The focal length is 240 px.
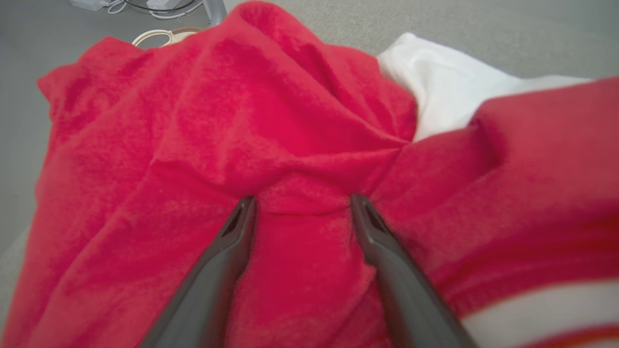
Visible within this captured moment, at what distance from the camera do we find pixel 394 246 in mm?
75

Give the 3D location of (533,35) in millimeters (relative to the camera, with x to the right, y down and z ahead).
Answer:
(129, -85, 129)

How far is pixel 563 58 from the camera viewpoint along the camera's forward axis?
0.388 feet

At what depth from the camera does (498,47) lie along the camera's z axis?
123 millimetres

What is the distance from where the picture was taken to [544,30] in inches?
5.19

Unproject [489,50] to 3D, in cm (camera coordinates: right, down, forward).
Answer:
(9.6, -7.1, 12.2)

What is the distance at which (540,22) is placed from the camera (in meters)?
0.136

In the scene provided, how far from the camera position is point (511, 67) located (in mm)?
115

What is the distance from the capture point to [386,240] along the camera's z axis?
0.254 ft

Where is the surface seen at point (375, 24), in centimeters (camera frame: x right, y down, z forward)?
(3.9, -9.4, 13.9)

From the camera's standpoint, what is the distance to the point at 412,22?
0.453 ft

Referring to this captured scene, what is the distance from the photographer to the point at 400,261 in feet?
0.230
